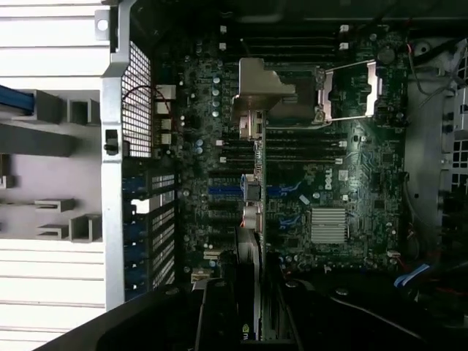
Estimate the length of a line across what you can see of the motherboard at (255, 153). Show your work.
Physical size ≈ 29.4 cm
Edge pixels: (166, 153), (403, 153)
Size in pixels = 403 - 166 = 237 px
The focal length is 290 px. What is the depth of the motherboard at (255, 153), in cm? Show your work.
Distance = focal length * physical size / size in pixels = 290 * 29.4 / 237 = 36.0 cm
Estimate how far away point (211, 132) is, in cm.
36.5
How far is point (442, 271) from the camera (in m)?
0.302
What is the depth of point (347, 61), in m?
0.351
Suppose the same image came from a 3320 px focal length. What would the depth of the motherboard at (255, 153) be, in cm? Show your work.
Distance = focal length * physical size / size in pixels = 3320 * 29.4 / 237 = 411.8 cm
